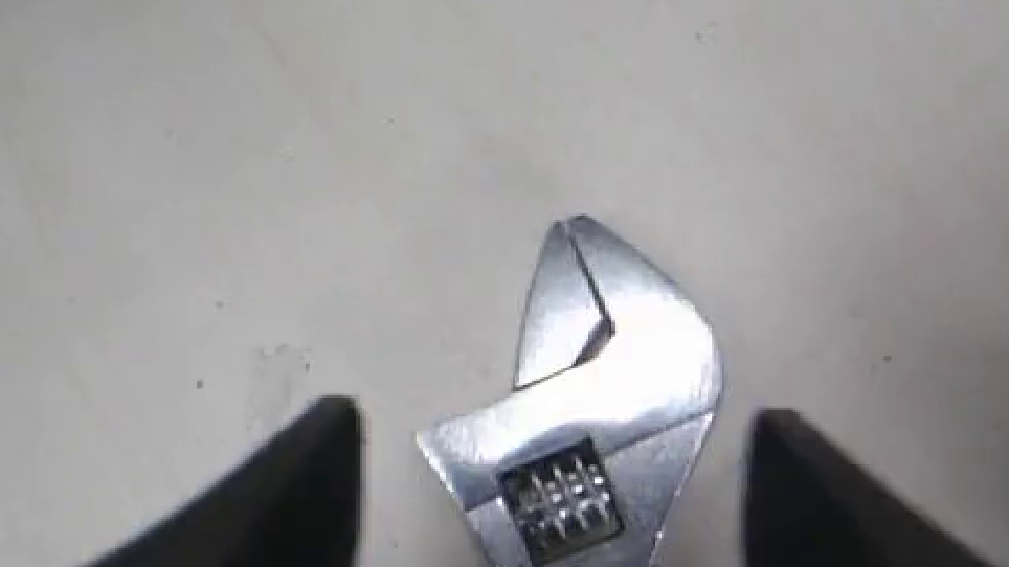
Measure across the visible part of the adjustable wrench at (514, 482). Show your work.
True size ~ 4.0 cm
Opposite edges: (428, 461), (664, 519)
Size in the image = sqrt((664 - 428)**2 + (519 - 461)**2) = 243 px
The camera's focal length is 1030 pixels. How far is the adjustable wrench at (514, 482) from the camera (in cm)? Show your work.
Depth = focal length * true size / size in the image = 1030 * 4.0 / 243 = 17.0 cm
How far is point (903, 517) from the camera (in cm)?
9.1
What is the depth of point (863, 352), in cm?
17.6
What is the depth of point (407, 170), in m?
0.188
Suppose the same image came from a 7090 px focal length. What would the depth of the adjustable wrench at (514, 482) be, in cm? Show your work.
Depth = focal length * true size / size in the image = 7090 * 4.0 / 243 = 116.7 cm
